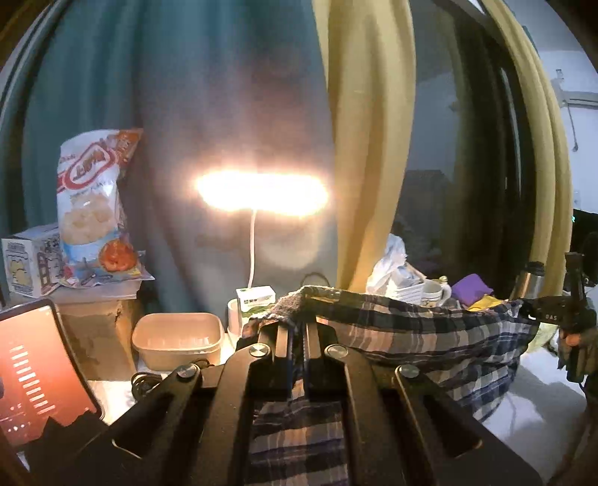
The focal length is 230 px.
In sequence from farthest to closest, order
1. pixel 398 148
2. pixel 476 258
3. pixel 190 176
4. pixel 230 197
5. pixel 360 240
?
pixel 476 258 > pixel 360 240 > pixel 398 148 > pixel 190 176 > pixel 230 197

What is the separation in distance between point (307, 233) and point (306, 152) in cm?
14.0

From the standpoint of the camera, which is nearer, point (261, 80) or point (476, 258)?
point (261, 80)

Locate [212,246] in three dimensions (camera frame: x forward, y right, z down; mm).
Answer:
(386, -148, -5)

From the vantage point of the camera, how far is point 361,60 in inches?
12.83

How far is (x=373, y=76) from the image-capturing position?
33.6 centimetres

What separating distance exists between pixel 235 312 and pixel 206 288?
2.84 inches

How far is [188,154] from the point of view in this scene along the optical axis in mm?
316

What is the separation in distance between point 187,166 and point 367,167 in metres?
0.329

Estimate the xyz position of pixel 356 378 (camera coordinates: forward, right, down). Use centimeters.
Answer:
(6.4, 1.9, 4.2)

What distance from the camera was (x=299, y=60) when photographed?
0.272 m

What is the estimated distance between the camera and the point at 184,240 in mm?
370

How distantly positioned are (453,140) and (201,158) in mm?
1177

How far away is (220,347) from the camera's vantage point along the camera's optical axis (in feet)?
1.105

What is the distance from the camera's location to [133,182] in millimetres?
340

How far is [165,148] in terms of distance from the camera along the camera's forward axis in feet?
1.004

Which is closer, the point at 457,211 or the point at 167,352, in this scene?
the point at 167,352

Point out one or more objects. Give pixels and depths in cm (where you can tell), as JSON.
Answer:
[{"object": "plaid pants", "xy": [429, 336]}, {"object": "red-screened tablet", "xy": [33, 369]}, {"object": "lit desk lamp", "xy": [261, 192], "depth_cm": 29.4}, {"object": "snack bag", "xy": [93, 209]}, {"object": "beige tub", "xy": [177, 342], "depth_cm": 31.5}]
